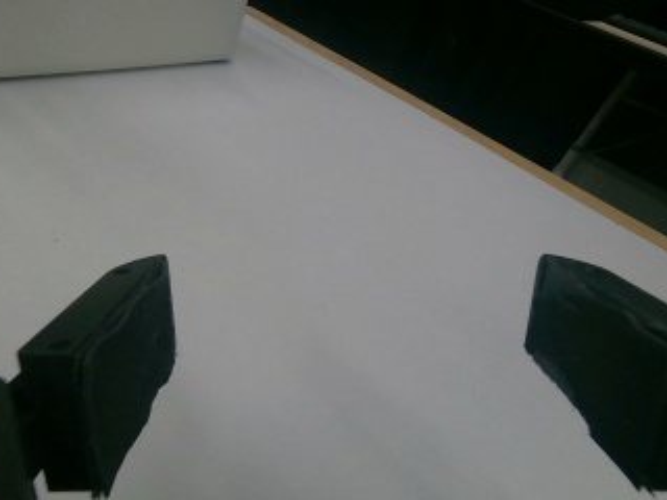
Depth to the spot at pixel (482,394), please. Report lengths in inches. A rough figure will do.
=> 8 in
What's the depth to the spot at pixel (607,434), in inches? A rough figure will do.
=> 3 in
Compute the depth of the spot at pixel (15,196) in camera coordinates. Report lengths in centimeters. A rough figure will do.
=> 21 cm
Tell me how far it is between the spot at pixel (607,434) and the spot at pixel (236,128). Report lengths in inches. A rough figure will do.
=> 12 in
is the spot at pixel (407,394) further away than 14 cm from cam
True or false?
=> true
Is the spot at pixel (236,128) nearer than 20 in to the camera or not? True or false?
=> true
